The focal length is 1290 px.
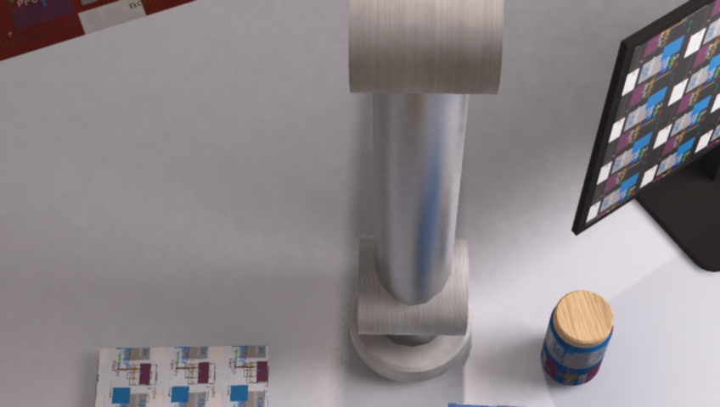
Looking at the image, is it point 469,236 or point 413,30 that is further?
point 469,236

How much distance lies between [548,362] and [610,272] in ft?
0.481

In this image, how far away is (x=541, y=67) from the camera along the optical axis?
1.566 metres

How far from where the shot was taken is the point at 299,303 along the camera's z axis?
1.412 metres

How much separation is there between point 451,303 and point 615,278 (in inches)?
9.92

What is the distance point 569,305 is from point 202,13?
2.046ft

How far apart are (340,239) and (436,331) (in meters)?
0.211

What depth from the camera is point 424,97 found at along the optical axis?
0.960m

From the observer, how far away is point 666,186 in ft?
4.817

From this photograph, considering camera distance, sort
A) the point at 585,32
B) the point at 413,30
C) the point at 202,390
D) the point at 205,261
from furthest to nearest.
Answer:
the point at 585,32, the point at 205,261, the point at 202,390, the point at 413,30

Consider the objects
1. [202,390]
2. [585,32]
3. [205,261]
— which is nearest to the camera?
[202,390]

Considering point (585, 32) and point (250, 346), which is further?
point (585, 32)

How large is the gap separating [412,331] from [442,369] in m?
0.088

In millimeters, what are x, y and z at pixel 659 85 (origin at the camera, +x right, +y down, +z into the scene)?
(261, -103, 1125)

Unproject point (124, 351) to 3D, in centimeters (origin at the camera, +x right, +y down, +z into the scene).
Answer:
(-25.0, 15.7, 137.0)

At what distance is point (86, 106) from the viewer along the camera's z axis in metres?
1.547

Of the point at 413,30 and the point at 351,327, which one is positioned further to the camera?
the point at 351,327

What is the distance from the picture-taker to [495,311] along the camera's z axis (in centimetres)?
140.4

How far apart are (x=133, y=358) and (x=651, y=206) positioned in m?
0.597

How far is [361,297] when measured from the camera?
1.260 m

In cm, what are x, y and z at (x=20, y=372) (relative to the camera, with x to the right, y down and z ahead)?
(-36.2, 18.1, 137.6)

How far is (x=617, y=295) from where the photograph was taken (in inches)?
55.56

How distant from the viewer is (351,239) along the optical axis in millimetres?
1451
